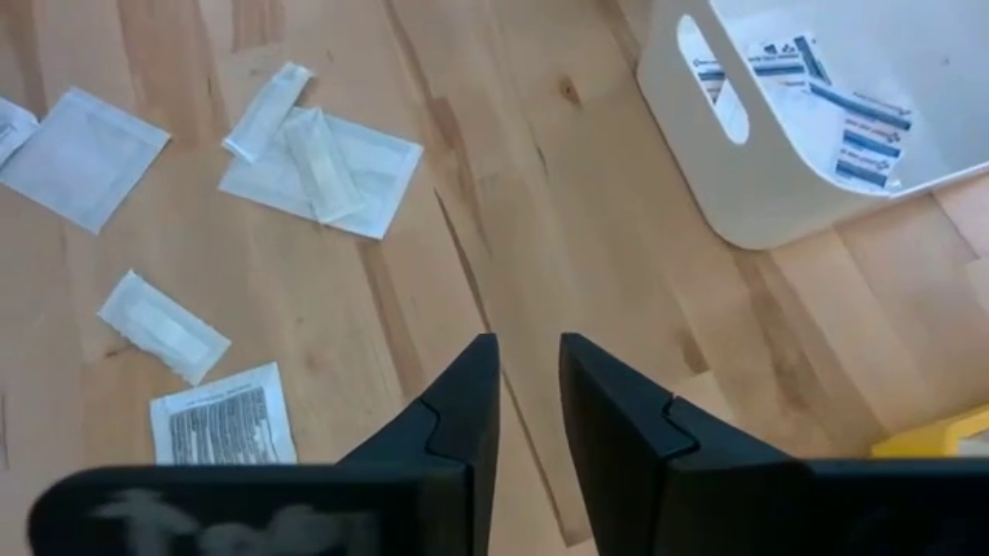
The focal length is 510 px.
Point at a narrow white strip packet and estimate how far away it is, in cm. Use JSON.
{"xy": [166, 331], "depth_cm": 22.6}
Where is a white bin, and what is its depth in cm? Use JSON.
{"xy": [904, 48], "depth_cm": 26.3}
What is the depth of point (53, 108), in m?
0.258
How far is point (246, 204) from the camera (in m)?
0.244
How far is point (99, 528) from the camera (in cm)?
3.6
